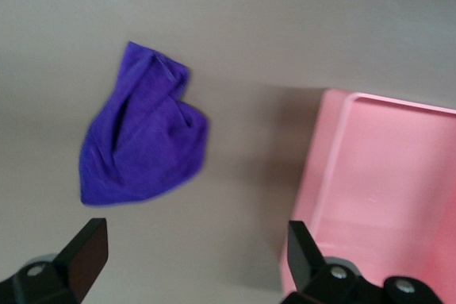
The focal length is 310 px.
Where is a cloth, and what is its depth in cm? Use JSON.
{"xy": [143, 145], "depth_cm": 41.7}
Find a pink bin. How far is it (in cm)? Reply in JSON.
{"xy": [385, 197], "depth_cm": 45.9}
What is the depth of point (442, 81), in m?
0.420
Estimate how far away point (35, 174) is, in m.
0.459
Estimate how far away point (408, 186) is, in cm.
45.5
